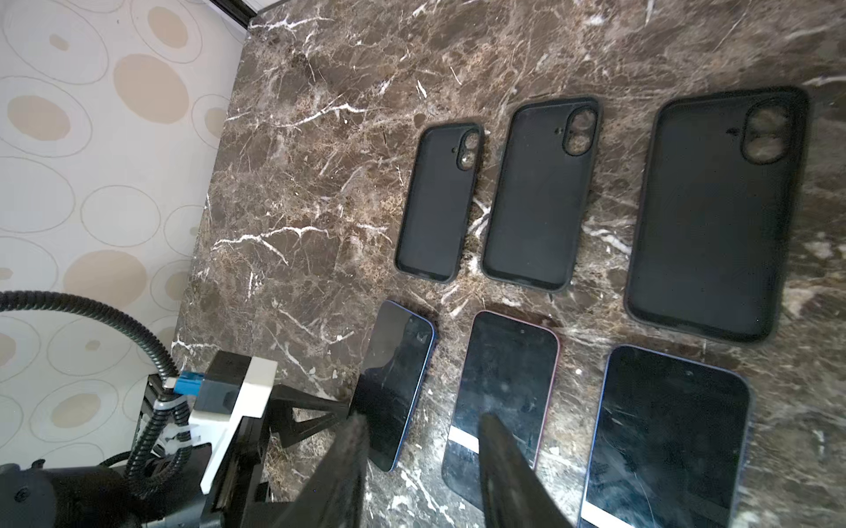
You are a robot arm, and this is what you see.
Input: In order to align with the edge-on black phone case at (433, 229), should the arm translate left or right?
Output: right
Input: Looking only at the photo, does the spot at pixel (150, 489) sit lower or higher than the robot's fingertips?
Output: lower
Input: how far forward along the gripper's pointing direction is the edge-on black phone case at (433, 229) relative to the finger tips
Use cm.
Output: 22.4 centimeters
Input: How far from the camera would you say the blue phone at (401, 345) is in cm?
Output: 29.6 centimeters
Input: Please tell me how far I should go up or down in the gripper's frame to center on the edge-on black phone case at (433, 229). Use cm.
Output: down 2.2 centimeters
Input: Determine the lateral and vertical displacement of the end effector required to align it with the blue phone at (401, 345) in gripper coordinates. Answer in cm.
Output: left 1.9 centimeters; down 11.6 centimeters
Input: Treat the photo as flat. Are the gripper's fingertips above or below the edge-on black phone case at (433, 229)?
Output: below
